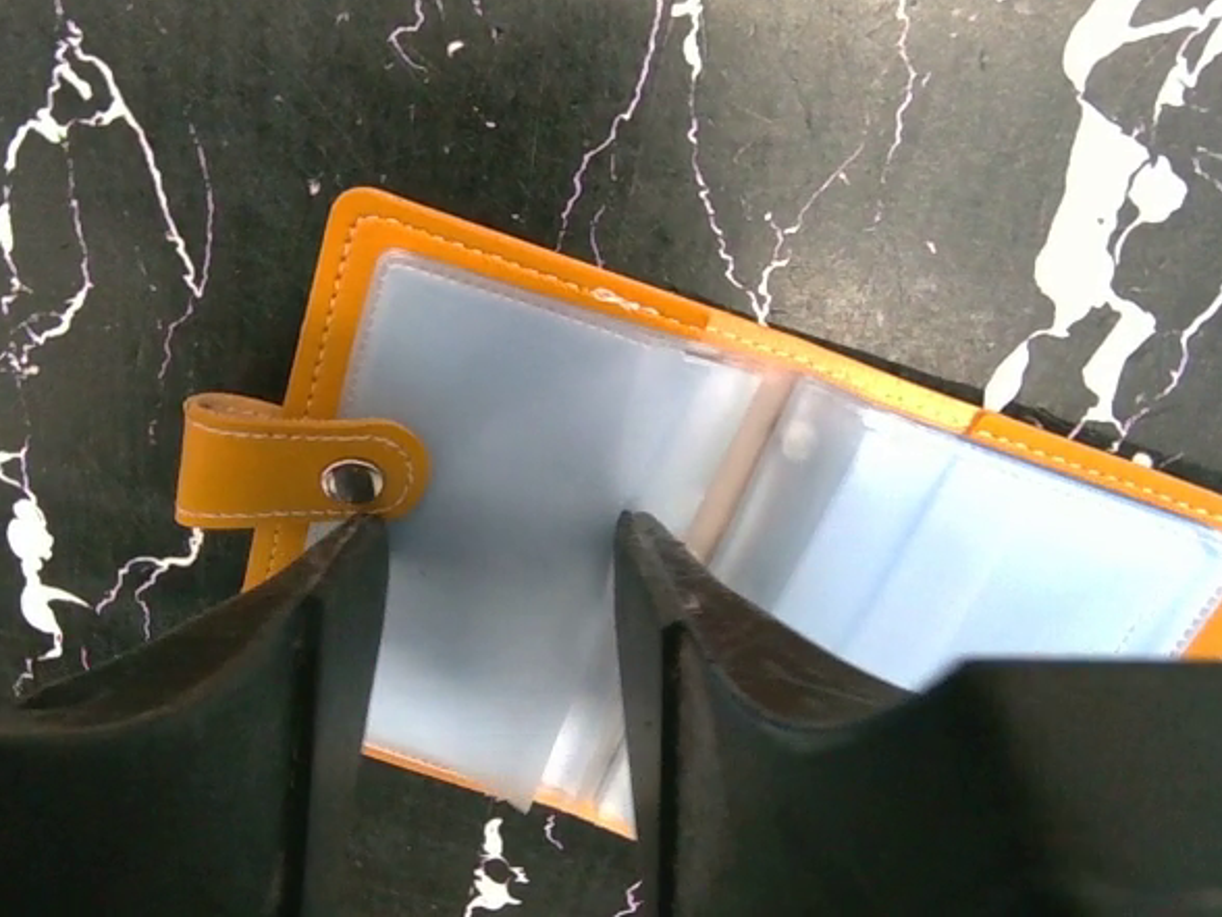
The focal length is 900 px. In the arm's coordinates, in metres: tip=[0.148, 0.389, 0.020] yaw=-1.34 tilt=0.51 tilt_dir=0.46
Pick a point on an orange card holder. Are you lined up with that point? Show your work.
Orange card holder: at (824, 408)
Spot straight below the gripper: (496, 526)
Offset right in the picture ≈ 0.051 m
Offset up in the picture ≈ 0.023 m
Picture right, in the arm's axes = (cos(yaw), sin(yaw)) = (cos(-1.34), sin(-1.34)) = (0.229, -0.973)
Picture up, in the arm's axes = (-sin(yaw), cos(yaw)) = (0.973, 0.229)
Move = offset right × picture right + offset up × picture up = 0.051 × (0.229, -0.973) + 0.023 × (0.973, 0.229) = (0.034, -0.044) m
Target = tip + move = (0.148, 0.389) + (0.034, -0.044) = (0.182, 0.345) m
Distance to move = √(0.034² + (-0.044)²) = 0.056 m
Lined up (within 0.02 m)? 0.056 ≥ 0.02, so no
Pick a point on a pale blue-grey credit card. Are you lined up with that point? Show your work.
Pale blue-grey credit card: at (491, 439)
Spot straight below the gripper: (496, 526)
Offset right in the picture ≈ -0.001 m
Offset up in the picture ≈ 0.016 m
Picture right, in the arm's axes = (cos(yaw), sin(yaw)) = (cos(-1.34), sin(-1.34)) = (0.229, -0.973)
Picture up, in the arm's axes = (-sin(yaw), cos(yaw)) = (0.973, 0.229)
Move = offset right × picture right + offset up × picture up = -0.001 × (0.229, -0.973) + 0.016 × (0.973, 0.229) = (0.015, 0.005) m
Target = tip + move = (0.148, 0.389) + (0.015, 0.005) = (0.163, 0.394) m
Distance to move = √(0.015² + 0.005²) = 0.016 m
Lined up (within 0.02 m)? 0.016 < 0.02, so yes
